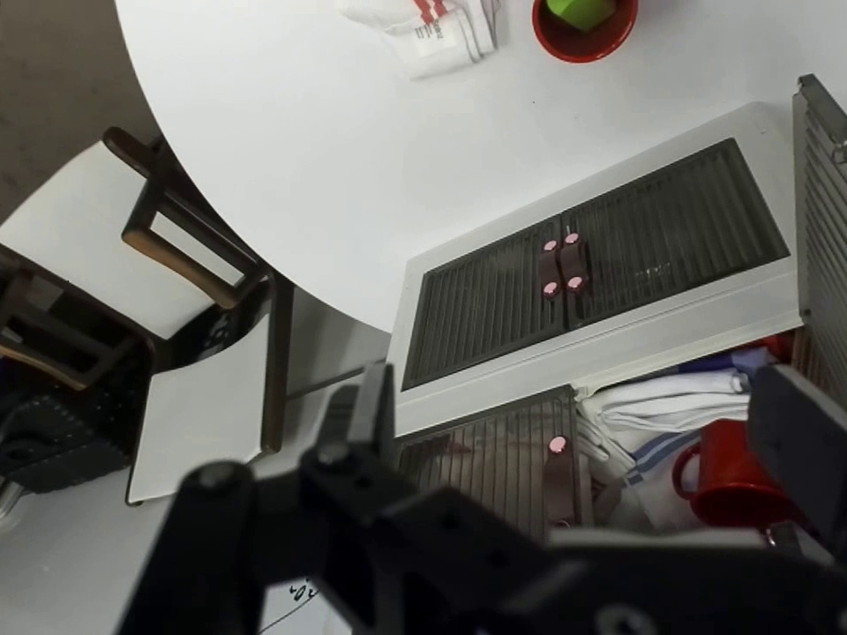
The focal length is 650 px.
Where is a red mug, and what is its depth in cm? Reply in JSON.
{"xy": [732, 477], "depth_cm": 51.6}
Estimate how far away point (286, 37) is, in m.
0.756
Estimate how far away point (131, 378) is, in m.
1.796
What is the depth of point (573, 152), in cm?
82.1
